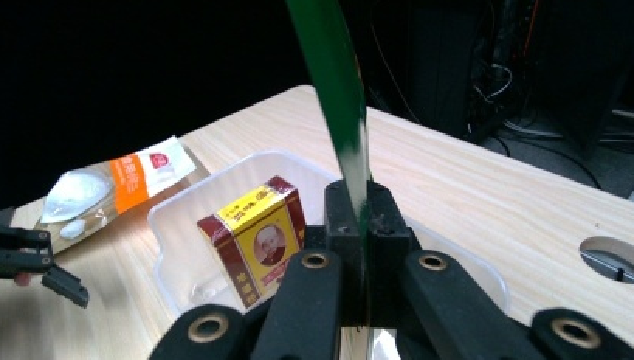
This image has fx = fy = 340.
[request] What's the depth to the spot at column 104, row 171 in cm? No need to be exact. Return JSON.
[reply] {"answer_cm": 45}
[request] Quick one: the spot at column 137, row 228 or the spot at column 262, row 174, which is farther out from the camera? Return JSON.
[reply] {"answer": "spot at column 137, row 228"}
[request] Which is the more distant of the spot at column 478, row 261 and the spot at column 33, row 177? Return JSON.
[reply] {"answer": "spot at column 33, row 177"}
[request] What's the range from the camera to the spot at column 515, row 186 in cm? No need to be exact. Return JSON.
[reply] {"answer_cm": 36}
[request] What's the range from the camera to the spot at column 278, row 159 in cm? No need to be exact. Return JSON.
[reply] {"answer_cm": 31}
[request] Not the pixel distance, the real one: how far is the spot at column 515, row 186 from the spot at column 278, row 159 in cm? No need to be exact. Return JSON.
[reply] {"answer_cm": 26}
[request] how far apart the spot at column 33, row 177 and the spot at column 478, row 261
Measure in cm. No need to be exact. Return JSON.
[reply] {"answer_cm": 91}
